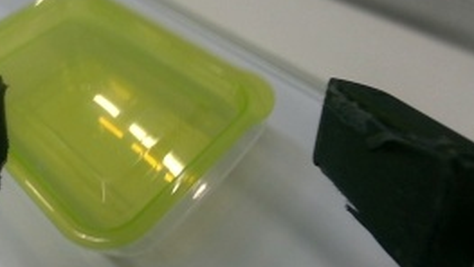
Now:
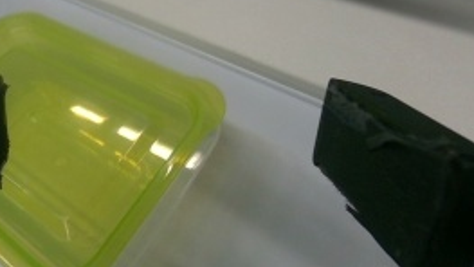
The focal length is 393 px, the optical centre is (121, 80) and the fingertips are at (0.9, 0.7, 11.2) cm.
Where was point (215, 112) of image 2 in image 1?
[263, 106]
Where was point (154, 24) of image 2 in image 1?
[202, 19]
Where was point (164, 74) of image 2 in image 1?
[216, 63]
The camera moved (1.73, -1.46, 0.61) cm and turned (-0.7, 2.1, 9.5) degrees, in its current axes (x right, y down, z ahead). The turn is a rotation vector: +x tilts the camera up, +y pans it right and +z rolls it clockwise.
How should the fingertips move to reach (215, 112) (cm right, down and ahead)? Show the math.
Same point in image 1: (263, 106)
Lens distortion: small
Without the rotation = (263, 106) rotated by (0.7, -2.1, -9.5) degrees = (249, 79)
Disparity in x = 249 - 215 = 34 px
Pixels from centre = 249 - 121 = 128 px
Depth = (focal length * move right - pixels from centre * move ahead) / disparity = (393 * 1.73 - 128 * 0.61) / 34 = (679.89 - 78.08) / 34 = 601.81 / 34 = 17.7 cm
Right of the camera = (x - centre x) * depth / focal length = (215 - 121) * 17.7 / 393 = 4.2 cm
Down from the camera = (y - centre y) * depth / focal length = (112 - 80) * 17.7 / 393 = 1.4 cm
Offset = (right, down, depth) - fingertips = (4.2, 1.4, 17.7) - (0.9, 0.7, 11.2) = (3.3, 0.7, 6.5) cm
Between the fingers? no
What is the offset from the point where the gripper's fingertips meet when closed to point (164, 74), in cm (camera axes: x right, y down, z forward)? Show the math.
Same point in image 1: (216, 63)
Lens distortion: small
Without the rotation = (216, 63) rotated by (0.7, -2.1, -9.5) degrees = (197, 44)
Disparity in x = 197 - 164 = 33 px
Pixels from centre = 197 - 121 = 76 px
Depth = (focal length * move right - pixels from centre * move ahead) / disparity = (393 * 1.73 - 76 * 0.61) / 33 = (679.89 - 46.36) / 33 = 633.53 / 33 = 19.2 cm
Right of the camera = (x - centre x) * depth / focal length = (164 - 121) * 19.2 / 393 = 2.1 cm
Down from the camera = (y - centre y) * depth / focal length = (74 - 80) * 19.2 / 393 = -0.3 cm
Offset = (right, down, depth) - fingertips = (2.1, -0.3, 19.2) - (0.9, 0.7, 11.2) = (1.2, -1.0, 8.0) cm
Between the fingers? no
